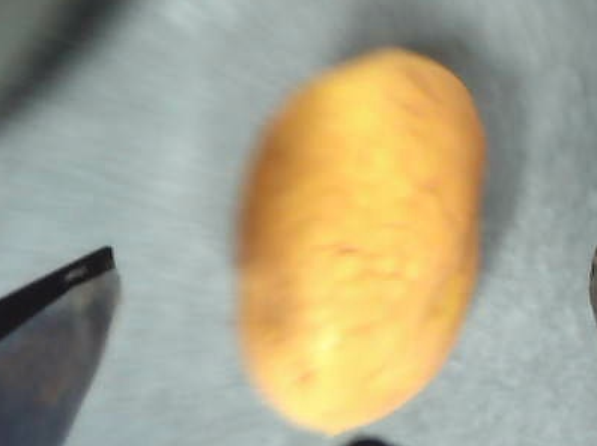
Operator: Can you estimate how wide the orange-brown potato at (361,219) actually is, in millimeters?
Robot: 57 millimeters
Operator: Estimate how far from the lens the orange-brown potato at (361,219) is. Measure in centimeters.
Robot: 14.7 centimeters
